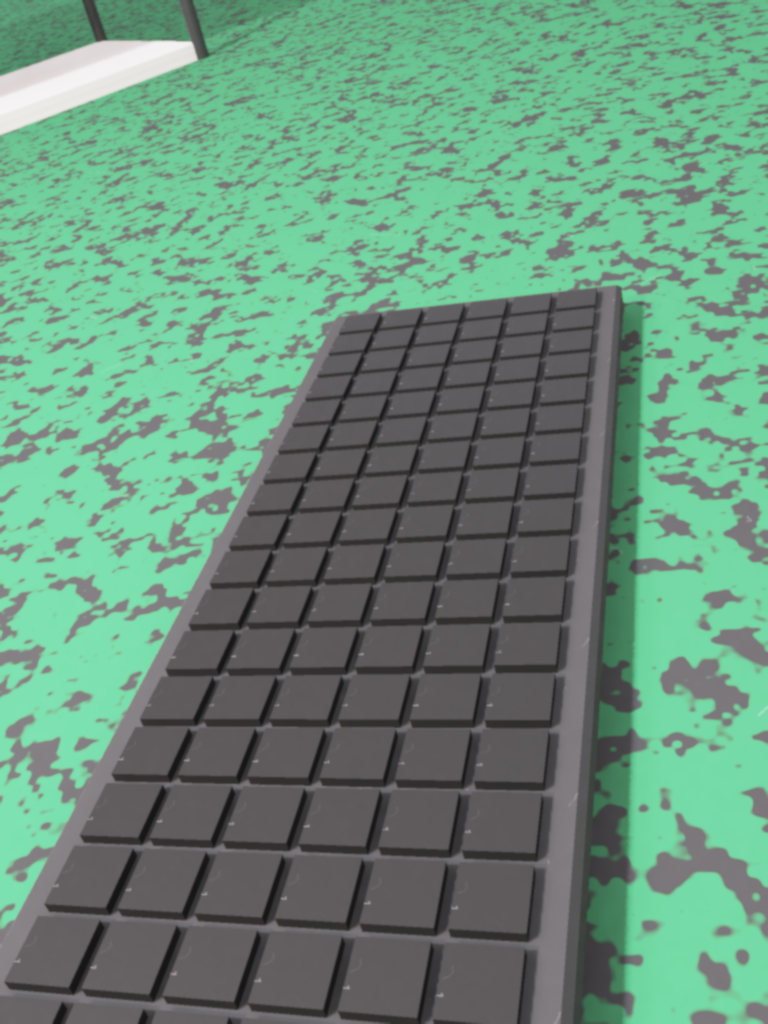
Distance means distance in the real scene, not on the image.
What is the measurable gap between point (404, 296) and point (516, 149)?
0.212 meters

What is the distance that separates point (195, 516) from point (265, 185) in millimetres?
406

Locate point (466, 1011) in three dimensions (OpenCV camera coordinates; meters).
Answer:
(0.016, 0.094, 0.200)

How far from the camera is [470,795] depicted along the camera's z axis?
245 mm

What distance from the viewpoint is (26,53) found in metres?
1.551

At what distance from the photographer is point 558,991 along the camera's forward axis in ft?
0.663

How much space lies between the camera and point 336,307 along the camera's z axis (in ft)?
1.745

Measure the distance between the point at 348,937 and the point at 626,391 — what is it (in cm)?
24.8

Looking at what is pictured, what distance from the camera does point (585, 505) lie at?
327 mm

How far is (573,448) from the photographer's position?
34.9cm

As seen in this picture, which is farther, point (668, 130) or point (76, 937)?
point (668, 130)

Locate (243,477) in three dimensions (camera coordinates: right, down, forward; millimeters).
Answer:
(-55, -13, 414)

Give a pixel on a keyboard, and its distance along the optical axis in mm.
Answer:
(366,706), 272 mm

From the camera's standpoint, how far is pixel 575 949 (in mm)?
210

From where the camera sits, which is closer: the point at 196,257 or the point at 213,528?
the point at 213,528

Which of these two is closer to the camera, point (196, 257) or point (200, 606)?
point (200, 606)

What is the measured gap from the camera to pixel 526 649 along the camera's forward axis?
276 millimetres

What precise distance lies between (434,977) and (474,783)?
4.7 centimetres
